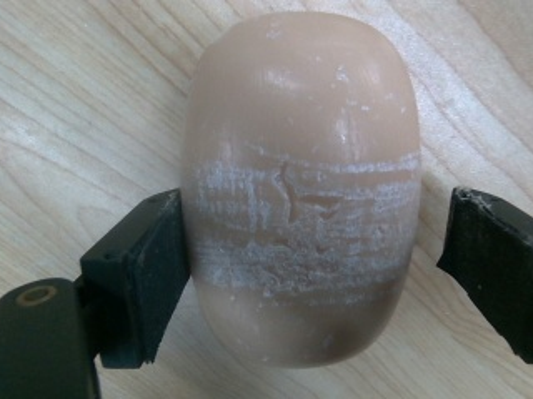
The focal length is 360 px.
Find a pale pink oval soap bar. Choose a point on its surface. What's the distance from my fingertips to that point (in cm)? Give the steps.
Where the fingertips would meet: pixel (327, 220), depth ~ 11.2 cm
Pale pink oval soap bar: pixel (300, 152), depth ~ 6.8 cm
Forward = object depth - fingertip depth = 6.8 - 11.2 = -4.4 cm
Right of the fingertips ~ -0.9 cm
Down from the fingertips ~ -1.5 cm
Straight-line distance = sqrt(forward**2 + right**2 + down**2) = sqrt((-4.4)**2 + (-0.9)**2 + (-1.5)**2) = 4.7 cm
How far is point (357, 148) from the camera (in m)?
0.07
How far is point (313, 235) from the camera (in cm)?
7.4
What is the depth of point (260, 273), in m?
0.08
